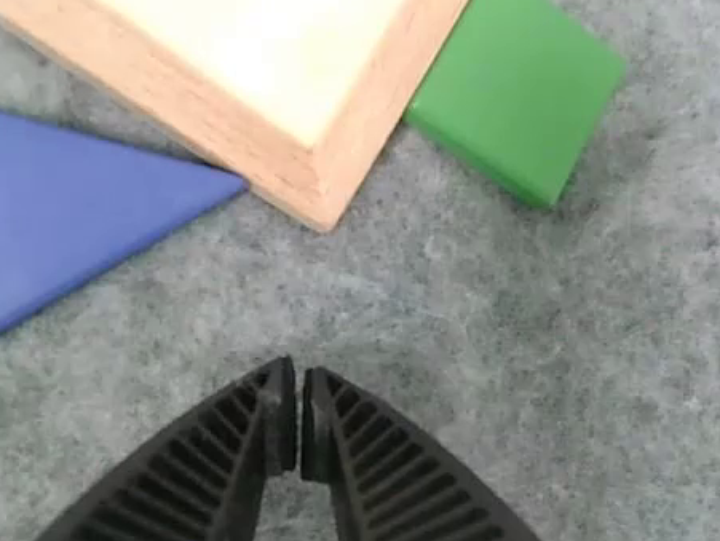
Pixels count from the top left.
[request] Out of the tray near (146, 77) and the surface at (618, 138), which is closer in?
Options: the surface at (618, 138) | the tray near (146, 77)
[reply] the tray near (146, 77)
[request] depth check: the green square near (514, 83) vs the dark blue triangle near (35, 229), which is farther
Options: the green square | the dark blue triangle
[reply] the green square
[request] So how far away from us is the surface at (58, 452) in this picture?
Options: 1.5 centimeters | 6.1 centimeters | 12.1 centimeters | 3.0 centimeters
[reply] 12.1 centimeters
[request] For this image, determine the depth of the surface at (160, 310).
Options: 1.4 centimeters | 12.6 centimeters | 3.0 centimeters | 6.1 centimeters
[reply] 12.6 centimeters
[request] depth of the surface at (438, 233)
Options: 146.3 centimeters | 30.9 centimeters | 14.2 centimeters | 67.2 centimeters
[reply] 14.2 centimeters
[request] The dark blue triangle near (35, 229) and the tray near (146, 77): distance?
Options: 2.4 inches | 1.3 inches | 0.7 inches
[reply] 1.3 inches
